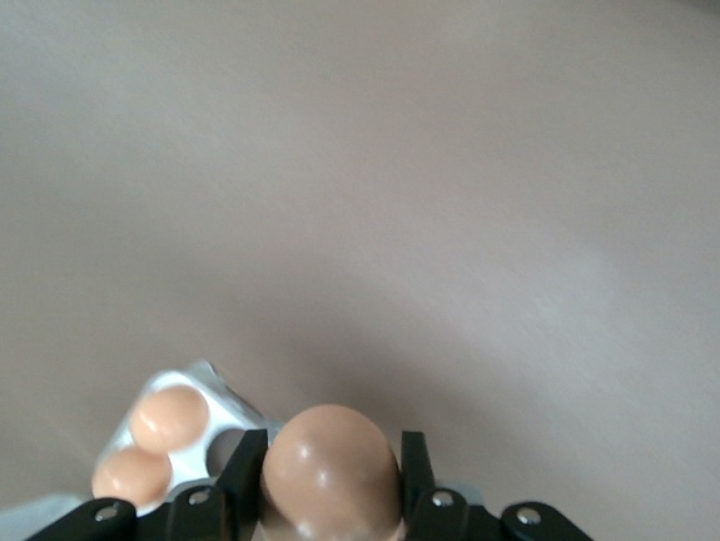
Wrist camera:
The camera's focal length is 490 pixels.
Question: checking depth order, the egg at (329, 482) or the point at (433, 80) nearer the camera?
Answer: egg at (329, 482)

Question: Please tell me the depth of the point at (620, 406) as seen from the camera. (in centimetres) Just the number.
Answer: 28.5

Question: How far does the egg at (329, 482) sit from the point at (620, 406)? (in centimetres) Just the number.
Answer: 23.1

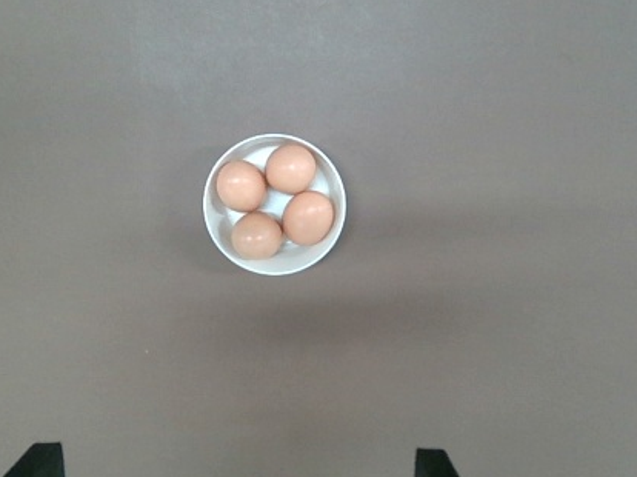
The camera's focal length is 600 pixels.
Question: Please tell me the depth of the point at (511, 53) as seen from the camera. (in centimetres) Just the number.
Answer: 51.7

Question: How far does the point at (185, 219) sit from the round white bowl at (222, 239)? (in centimetres) Just the number.
Answer: 5.6

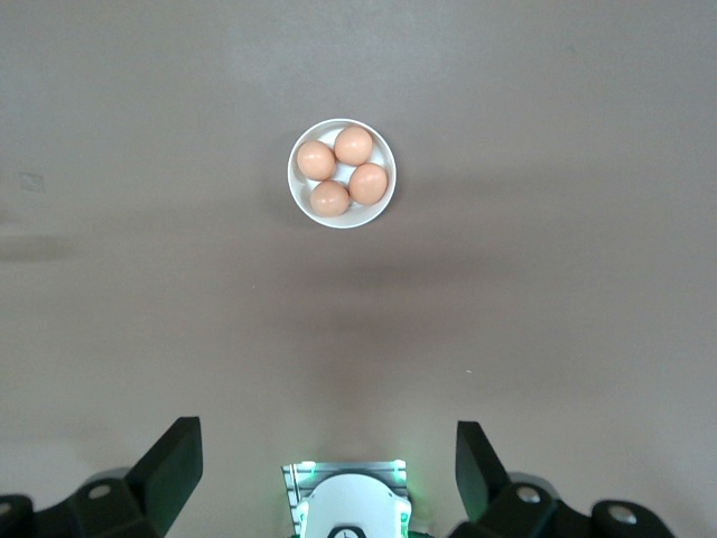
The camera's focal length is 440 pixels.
Question: Please tell me the depth of the point at (692, 339) as seen from the camera. (in centimetres) Just the number.
Answer: 56.9

Question: How far does the point at (692, 339) sit from the point at (35, 415)? (in centimetres) Just the number.
Answer: 96.4

